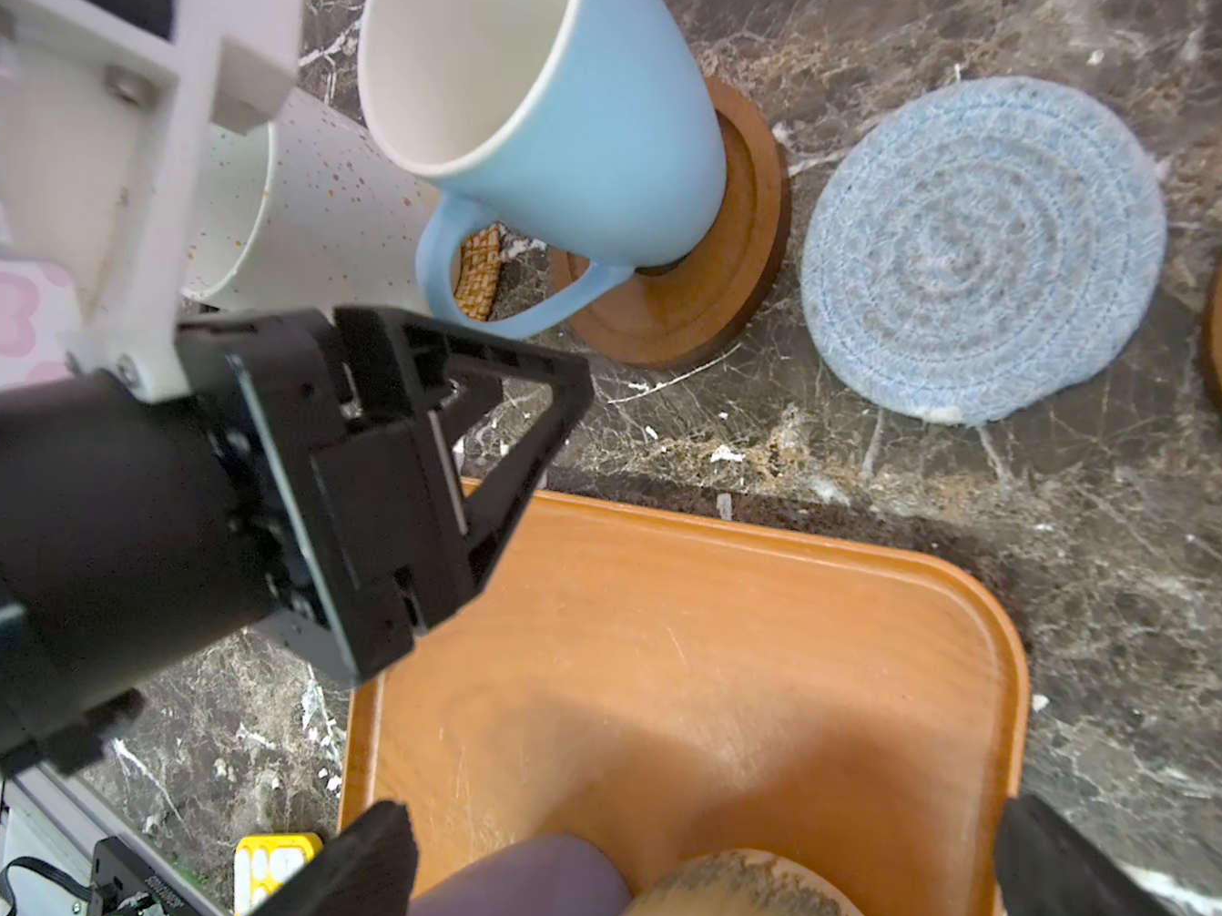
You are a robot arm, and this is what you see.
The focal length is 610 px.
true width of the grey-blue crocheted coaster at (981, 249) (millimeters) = 110
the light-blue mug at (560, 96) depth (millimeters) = 150
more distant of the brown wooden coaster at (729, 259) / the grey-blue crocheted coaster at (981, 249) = brown wooden coaster
